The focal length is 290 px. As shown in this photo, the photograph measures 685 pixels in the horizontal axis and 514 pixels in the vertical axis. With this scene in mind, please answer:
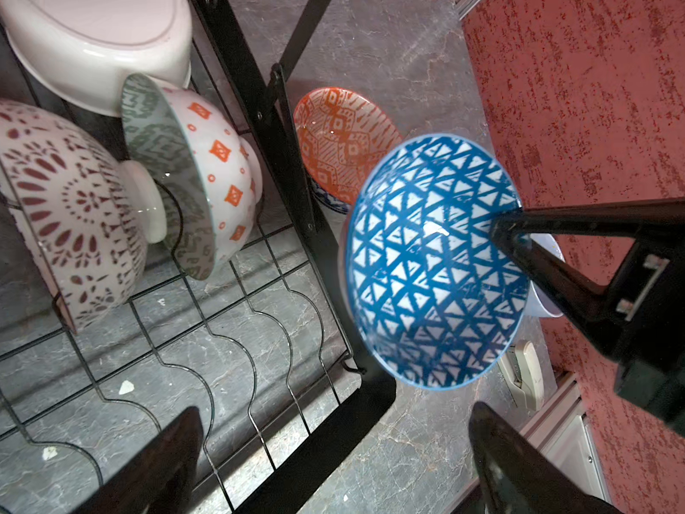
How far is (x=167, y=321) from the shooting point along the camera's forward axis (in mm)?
222

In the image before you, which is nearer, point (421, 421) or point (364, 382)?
point (364, 382)

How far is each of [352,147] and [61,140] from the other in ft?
0.784

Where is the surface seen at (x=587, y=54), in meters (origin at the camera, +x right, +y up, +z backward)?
(0.394, 0.304, -0.472)

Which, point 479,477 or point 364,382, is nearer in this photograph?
point 479,477

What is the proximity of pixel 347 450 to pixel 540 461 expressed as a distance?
0.174 meters

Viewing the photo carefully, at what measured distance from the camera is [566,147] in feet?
1.688

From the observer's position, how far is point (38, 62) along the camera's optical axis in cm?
17.0

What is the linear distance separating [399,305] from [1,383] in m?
0.247

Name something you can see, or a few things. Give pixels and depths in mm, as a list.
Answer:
- orange-diamond bowl (217,168): 146 mm
- blue bowl (431,267): 190 mm
- maroon-patterned bowl (69,200): 116 mm

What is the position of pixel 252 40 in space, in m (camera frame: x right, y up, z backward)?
(-0.097, 0.218, -0.308)

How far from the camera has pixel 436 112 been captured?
470 mm

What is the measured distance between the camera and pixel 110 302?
14.3cm

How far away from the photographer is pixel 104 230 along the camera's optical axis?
0.417ft

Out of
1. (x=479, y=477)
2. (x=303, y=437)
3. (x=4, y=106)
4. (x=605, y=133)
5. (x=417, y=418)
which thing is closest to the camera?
(x=479, y=477)

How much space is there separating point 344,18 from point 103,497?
486mm

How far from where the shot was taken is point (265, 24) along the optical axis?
32.1 cm

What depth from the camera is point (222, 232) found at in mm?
155
